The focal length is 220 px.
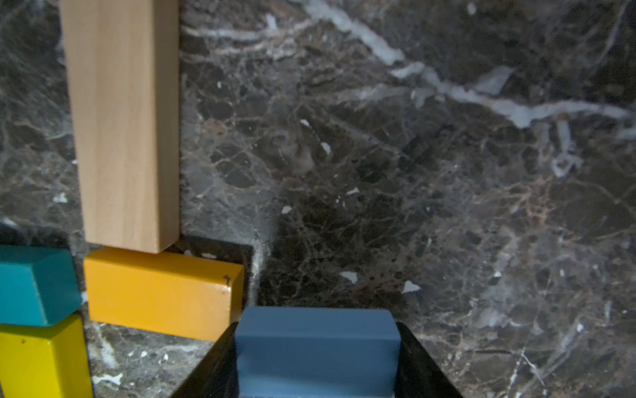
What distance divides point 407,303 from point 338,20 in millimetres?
113

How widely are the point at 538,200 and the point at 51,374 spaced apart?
22.7cm

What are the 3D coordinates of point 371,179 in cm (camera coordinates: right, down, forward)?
(2.4, -1.0, 9.2)

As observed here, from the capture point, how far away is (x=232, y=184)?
94 millimetres

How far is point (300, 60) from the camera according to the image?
0.271ft

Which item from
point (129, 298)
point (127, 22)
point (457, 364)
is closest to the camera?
point (127, 22)

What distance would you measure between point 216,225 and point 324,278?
0.053 metres

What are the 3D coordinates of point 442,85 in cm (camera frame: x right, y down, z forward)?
(4.7, -4.1, 8.3)

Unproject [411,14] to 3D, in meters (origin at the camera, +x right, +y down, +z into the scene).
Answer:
(0.034, -0.062, 0.078)

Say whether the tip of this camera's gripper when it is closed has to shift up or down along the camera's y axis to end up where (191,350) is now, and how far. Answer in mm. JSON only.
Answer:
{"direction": "down", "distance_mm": 19}

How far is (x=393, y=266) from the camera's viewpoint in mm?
101

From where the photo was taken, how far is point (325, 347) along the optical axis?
0.077 m

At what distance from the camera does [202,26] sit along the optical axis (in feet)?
0.265

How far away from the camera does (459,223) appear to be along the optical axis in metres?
0.095

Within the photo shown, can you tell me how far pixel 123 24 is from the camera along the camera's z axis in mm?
70

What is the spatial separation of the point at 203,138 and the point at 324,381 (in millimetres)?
97

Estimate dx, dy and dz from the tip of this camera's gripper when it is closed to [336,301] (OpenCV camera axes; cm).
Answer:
(0.9, -0.8, 1.1)

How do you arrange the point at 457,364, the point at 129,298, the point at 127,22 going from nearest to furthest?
the point at 127,22 → the point at 129,298 → the point at 457,364

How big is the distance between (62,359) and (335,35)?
17.9 cm

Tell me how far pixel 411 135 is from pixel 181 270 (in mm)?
105

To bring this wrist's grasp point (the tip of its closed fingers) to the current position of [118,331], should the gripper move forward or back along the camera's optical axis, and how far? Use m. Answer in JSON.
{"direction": "forward", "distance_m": 0.018}

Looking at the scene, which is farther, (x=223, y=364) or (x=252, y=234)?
(x=252, y=234)

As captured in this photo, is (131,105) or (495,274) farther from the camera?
(495,274)

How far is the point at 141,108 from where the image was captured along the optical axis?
0.075 metres

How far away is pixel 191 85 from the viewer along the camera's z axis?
8.6cm

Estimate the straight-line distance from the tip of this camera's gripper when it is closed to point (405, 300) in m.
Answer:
0.044

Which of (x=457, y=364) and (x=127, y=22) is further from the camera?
(x=457, y=364)
